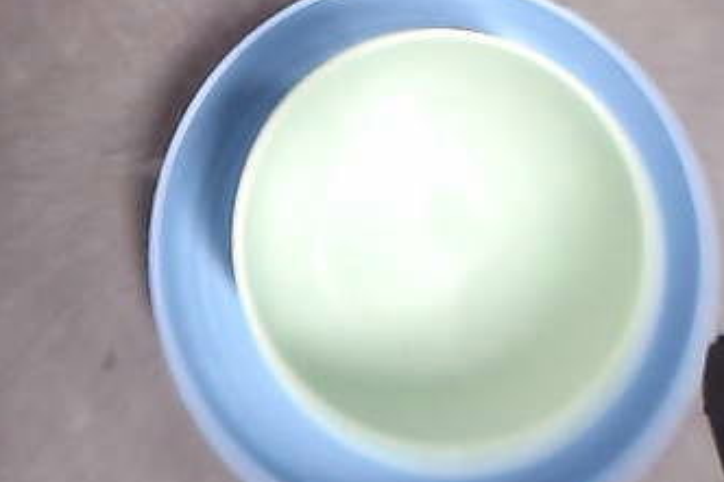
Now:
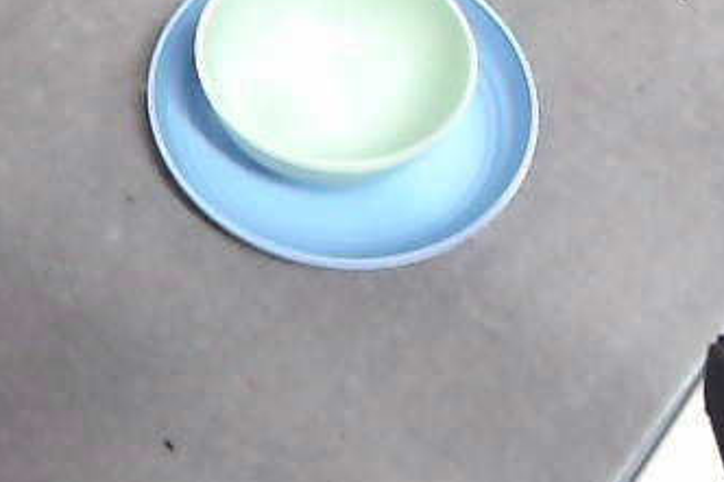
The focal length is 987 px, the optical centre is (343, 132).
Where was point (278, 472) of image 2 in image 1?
out of view
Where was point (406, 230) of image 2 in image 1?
[492, 466]
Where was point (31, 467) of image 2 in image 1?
out of view
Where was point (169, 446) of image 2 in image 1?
out of view
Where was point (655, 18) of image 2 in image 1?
out of view
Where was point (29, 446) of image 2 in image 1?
out of view
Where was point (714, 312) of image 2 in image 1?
out of view
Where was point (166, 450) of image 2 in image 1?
out of view
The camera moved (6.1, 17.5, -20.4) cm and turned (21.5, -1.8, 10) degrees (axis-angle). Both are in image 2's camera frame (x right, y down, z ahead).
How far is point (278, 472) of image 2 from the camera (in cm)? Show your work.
Match in image 1: out of view, so can't triangulate
Estimated depth ≈ 42.5 cm
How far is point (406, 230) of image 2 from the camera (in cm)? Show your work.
Match in image 1: (492, 466)
Lens distortion: small
With the camera's turn undone = (492, 466) rotated by (-21.5, 1.8, -10) degrees = (670, 922)
Disparity in y = 922 - 230 = 692 px
Pixels from centre = 922 - 132 = 790 px
Depth = (focal length × move down - pixels from centre × move ahead) / disparity = (987 × 17.5 - 790 × (-20.4)) / 692 = (17272.5 - (-16116)) / 692 = 33388.5 / 692 = 48.2 cm
